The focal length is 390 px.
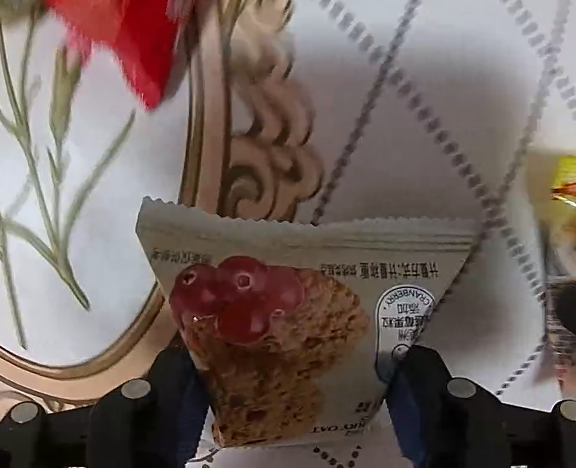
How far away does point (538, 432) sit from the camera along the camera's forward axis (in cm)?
6.3

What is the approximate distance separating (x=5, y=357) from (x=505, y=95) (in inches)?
6.77

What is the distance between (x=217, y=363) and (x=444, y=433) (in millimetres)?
51

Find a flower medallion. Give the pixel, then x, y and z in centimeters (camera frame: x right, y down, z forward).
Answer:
(25, 135), at (-7.1, -2.5, 8.6)

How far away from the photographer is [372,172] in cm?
9.6

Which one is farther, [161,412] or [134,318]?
[134,318]

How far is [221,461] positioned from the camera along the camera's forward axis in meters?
0.10

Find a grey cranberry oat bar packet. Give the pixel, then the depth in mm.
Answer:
(292,321), 82 mm

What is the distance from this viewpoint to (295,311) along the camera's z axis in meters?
0.08

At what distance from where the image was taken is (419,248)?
80 mm

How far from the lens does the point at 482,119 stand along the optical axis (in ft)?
0.32

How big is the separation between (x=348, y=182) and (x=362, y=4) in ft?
0.16

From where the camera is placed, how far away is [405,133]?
0.314ft

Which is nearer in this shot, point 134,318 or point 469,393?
point 469,393

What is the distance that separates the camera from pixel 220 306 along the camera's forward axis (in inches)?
3.12

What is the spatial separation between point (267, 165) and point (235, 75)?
0.93 inches

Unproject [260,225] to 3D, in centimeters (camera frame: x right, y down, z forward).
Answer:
(-0.5, -0.2, 7.7)

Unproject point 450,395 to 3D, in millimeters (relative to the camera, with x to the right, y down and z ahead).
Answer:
(34, 35, 74)

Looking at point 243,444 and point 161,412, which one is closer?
point 161,412
